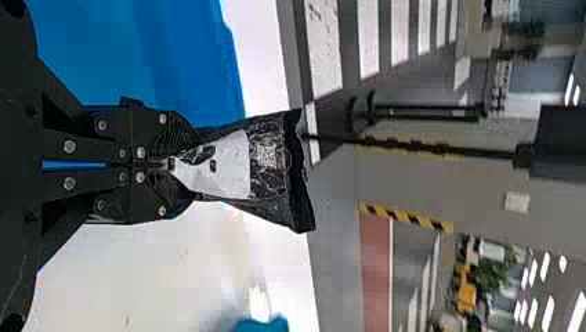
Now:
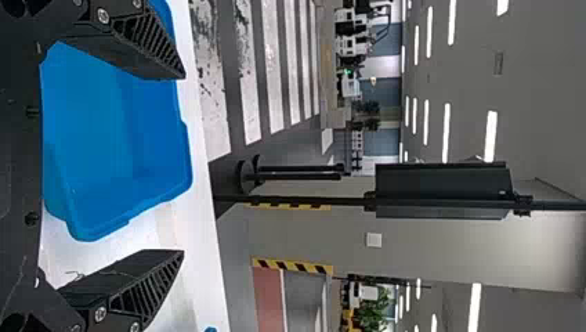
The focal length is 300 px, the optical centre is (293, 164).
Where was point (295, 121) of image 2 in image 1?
[422, 49]
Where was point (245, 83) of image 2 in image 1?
[363, 4]
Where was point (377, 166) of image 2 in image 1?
[543, 110]
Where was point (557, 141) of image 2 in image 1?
out of view
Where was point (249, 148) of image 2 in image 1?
[364, 82]
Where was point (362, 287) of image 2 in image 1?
[485, 243]
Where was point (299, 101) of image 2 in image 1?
[430, 25]
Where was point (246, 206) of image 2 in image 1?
[356, 148]
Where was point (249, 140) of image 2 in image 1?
[364, 73]
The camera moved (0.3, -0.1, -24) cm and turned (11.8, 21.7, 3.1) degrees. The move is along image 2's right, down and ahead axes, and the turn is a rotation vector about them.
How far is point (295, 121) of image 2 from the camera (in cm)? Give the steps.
Same point in image 1: (422, 49)
Lens distortion: small
With the camera's turn undone = (422, 49) rotated by (-11.8, -21.7, -3.1) degrees = (294, 119)
Parallax in y = 119 − 121 = -2 px, too small to triangulate
Depth by eye ≈ 460.9 cm
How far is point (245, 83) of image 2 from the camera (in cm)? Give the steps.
Same point in image 1: (363, 4)
Lens distortion: small
With the camera's turn undone = (363, 4) rotated by (-11.8, -21.7, -3.1) degrees = (240, 78)
Parallax in x = 240 − 245 = -5 px, too small to triangulate
Depth by eye ≈ 280.9 cm
